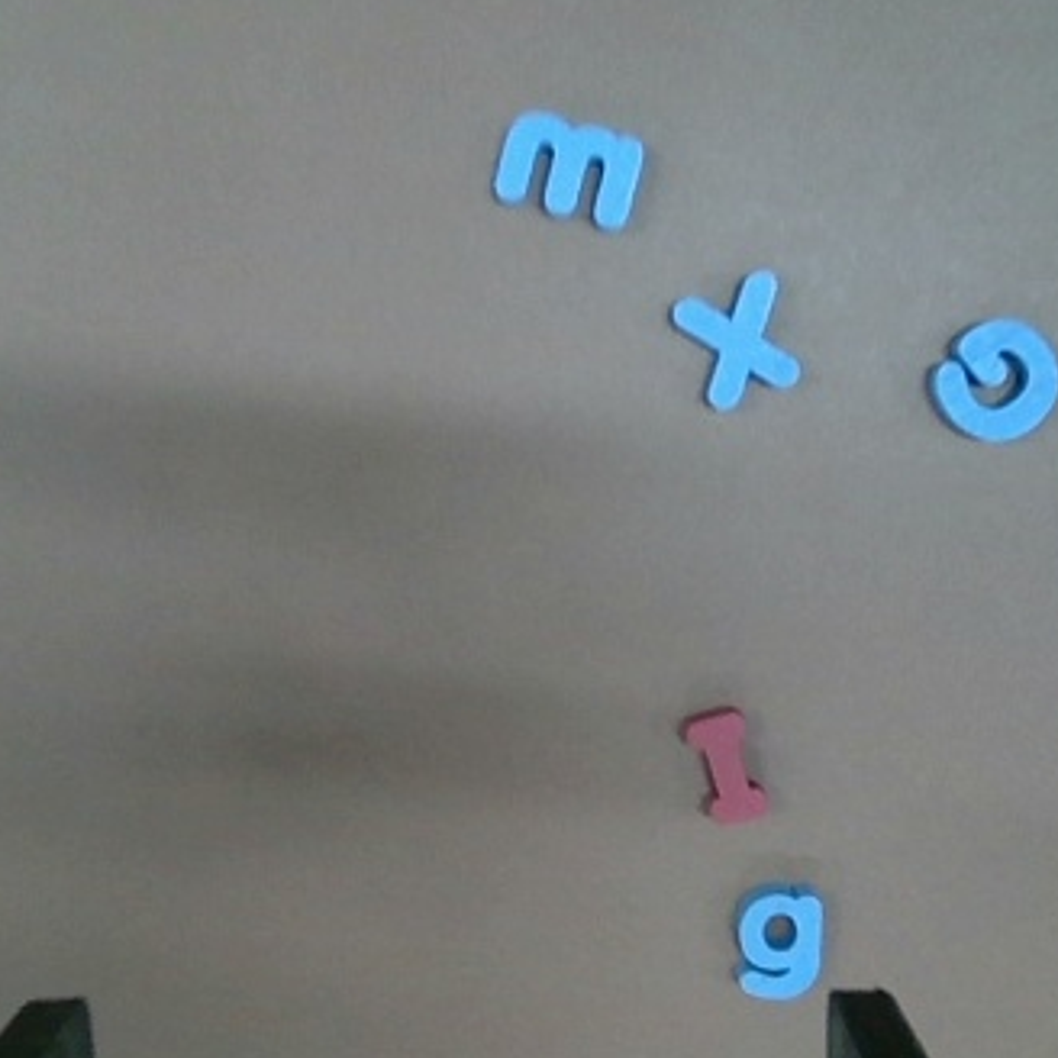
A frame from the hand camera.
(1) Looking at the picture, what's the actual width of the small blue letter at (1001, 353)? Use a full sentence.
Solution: Width-wise, the small blue letter at (1001, 353) comes in at 31 millimeters.
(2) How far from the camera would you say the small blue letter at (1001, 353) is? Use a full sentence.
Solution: The small blue letter at (1001, 353) lies at roughly 334 millimeters from the camera.
